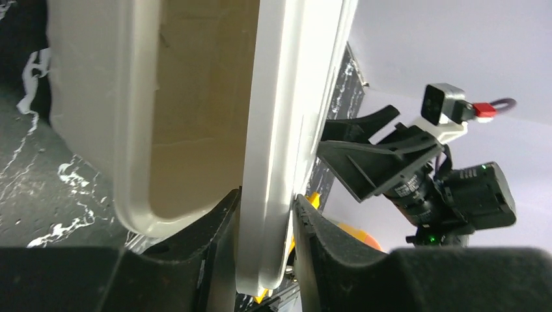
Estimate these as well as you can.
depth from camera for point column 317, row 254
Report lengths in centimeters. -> roughly 7 centimeters
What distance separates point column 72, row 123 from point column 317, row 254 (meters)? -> roughly 0.20 meters
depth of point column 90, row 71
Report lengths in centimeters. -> roughly 17 centimeters
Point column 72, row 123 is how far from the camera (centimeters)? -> roughly 20 centimeters
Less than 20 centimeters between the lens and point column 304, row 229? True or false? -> true
